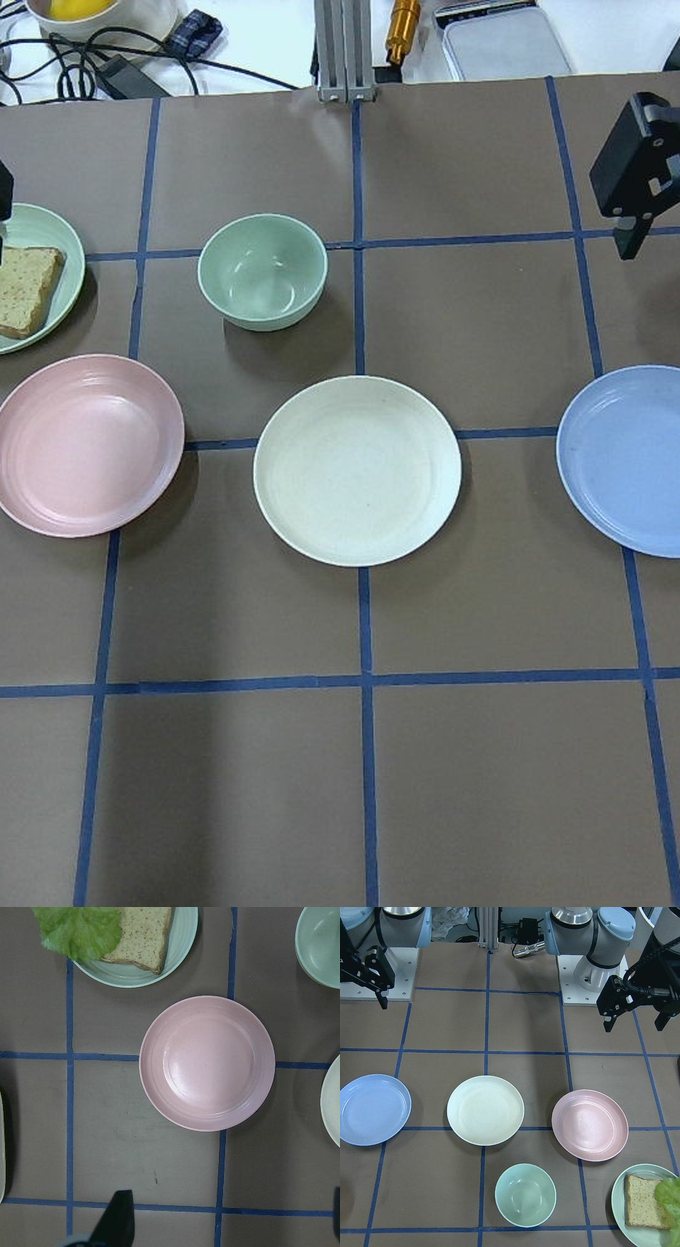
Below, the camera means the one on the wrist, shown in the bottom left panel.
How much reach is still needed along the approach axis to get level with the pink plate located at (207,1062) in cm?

34.8 centimetres

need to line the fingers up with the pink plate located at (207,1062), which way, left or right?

left

